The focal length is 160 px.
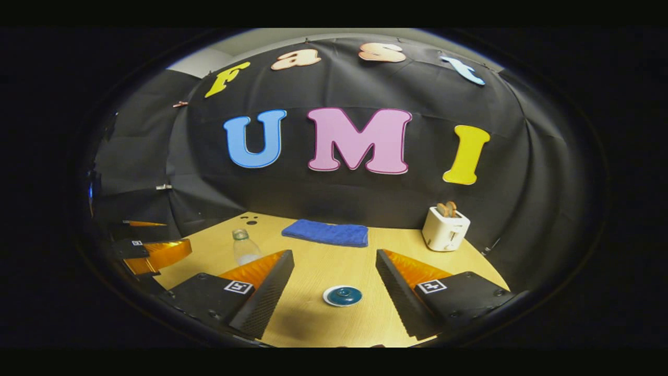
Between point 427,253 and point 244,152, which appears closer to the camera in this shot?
point 427,253

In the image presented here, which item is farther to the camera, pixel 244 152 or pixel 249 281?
pixel 244 152

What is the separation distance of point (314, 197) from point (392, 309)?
1.736 ft

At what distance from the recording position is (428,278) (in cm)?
7.7

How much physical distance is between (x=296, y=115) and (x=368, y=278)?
65.0 centimetres

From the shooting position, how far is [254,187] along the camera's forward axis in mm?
659

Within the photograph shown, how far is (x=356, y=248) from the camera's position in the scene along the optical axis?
563 millimetres

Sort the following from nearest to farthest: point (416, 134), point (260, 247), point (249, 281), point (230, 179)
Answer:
point (249, 281), point (416, 134), point (260, 247), point (230, 179)

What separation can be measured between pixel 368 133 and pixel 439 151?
276 millimetres

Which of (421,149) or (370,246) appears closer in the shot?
(421,149)

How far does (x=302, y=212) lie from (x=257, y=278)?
60.1 cm

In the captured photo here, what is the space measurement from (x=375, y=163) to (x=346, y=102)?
267 mm

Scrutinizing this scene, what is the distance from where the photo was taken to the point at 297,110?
1.537ft

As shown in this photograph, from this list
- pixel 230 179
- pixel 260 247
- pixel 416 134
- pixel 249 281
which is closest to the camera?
pixel 249 281

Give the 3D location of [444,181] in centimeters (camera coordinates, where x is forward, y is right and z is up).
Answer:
(49.7, 43.3, 8.5)

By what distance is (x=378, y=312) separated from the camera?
0.26 meters

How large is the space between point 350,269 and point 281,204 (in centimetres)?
43.2

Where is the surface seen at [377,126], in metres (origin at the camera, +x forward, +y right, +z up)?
(0.452, 0.140, 0.276)

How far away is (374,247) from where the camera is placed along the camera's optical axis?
56.2cm

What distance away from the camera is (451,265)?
38.8cm

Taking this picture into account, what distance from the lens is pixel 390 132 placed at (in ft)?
1.49

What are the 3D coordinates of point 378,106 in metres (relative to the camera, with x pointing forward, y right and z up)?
(0.418, 0.146, 0.355)

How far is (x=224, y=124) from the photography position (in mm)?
485
